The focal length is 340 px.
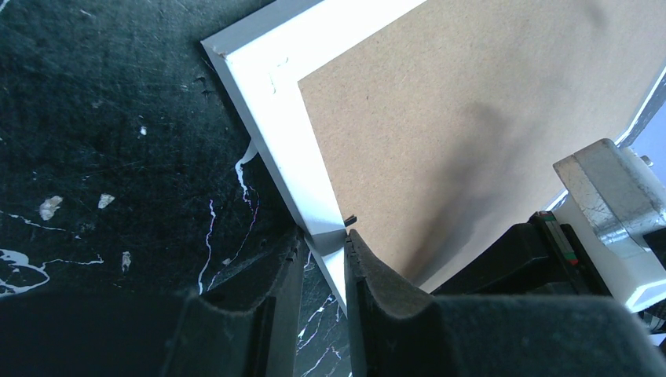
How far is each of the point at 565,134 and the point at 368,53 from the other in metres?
0.258

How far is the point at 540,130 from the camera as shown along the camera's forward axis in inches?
9.76

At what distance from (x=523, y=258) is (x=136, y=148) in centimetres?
18.8

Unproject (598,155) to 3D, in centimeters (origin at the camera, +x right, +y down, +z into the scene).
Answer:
(11.9, -1.6, 14.6)

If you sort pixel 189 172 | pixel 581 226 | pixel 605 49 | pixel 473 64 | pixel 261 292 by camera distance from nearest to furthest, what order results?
pixel 261 292 < pixel 189 172 < pixel 473 64 < pixel 581 226 < pixel 605 49

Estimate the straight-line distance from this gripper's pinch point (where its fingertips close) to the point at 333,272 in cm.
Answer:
2.7

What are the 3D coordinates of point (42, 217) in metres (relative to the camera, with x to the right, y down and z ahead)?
(-0.072, 0.006, 0.084)

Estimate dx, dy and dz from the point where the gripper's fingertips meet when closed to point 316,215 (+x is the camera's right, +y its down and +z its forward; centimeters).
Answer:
(-0.1, -0.9, -1.9)

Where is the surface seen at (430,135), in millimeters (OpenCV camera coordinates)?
(51, -27, 165)

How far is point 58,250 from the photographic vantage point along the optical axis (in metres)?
0.091

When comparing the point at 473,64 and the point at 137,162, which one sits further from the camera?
the point at 473,64

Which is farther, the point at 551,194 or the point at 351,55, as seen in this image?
the point at 551,194

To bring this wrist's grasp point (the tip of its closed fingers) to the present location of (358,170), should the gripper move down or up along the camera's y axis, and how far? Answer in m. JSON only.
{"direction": "up", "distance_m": 0.027}

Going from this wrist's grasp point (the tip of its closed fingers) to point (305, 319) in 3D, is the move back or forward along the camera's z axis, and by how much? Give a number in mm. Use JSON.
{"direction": "forward", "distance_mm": 52}

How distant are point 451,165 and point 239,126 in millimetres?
134

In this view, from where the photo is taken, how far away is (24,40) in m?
0.065

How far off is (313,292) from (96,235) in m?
0.120

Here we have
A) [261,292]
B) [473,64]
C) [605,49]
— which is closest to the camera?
[261,292]

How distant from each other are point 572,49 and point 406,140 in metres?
0.138

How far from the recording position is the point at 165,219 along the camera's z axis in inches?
4.18

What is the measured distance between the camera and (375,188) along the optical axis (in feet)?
0.529

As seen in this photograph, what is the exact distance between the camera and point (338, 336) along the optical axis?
0.248 m

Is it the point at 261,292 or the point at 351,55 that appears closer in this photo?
the point at 261,292

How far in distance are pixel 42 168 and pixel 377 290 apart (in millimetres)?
83

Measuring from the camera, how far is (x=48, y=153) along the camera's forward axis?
0.255ft

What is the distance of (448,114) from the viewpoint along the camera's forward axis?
0.540 feet

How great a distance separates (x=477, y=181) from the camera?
230 millimetres
